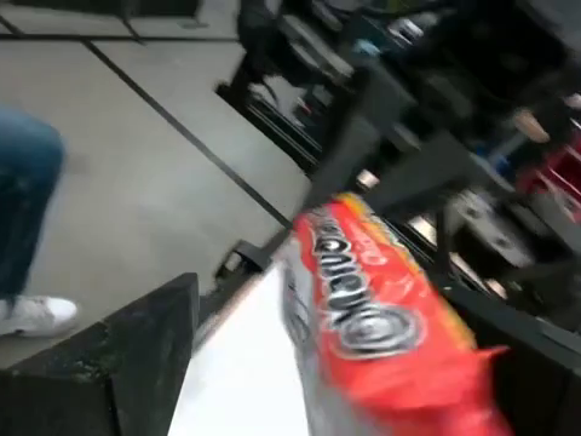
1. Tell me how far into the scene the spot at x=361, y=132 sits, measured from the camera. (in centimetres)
approximately 17.6cm
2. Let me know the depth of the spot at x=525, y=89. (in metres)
approximately 0.169m
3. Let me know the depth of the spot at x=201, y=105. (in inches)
approximately 92.4in
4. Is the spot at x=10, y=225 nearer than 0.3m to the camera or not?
nope
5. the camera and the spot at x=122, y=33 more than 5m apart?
nope
